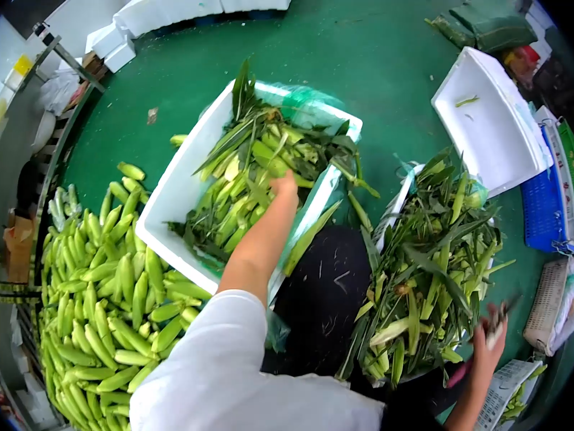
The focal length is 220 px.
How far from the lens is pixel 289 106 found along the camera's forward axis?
633 mm

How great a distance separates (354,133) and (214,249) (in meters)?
0.608

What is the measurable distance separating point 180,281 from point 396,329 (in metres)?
0.734

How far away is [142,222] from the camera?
545 mm

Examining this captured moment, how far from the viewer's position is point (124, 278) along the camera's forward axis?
0.711 m

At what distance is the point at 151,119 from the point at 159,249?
90.5cm

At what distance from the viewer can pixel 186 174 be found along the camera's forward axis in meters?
0.642

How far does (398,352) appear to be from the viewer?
0.444 meters

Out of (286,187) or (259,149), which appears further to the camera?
(259,149)

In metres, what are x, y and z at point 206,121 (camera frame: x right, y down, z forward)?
(-0.246, -0.289, 0.601)

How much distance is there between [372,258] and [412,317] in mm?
191

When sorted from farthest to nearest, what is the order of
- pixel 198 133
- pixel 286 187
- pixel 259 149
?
pixel 259 149
pixel 198 133
pixel 286 187

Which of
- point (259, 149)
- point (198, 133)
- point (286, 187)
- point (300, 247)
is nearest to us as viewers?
point (300, 247)

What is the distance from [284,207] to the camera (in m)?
0.491

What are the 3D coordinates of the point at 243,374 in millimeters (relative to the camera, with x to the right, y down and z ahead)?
(-35, 136, 150)

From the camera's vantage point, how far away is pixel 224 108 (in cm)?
64.4

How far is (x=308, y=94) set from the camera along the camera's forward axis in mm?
569

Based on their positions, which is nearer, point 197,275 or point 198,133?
point 197,275

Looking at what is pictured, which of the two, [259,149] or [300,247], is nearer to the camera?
[300,247]

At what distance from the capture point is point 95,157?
1025 millimetres

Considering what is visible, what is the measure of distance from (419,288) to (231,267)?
471 millimetres

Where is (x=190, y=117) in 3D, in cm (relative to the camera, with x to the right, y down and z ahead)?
(-49.4, -51.0, 98.0)

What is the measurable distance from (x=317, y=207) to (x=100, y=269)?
3.098ft
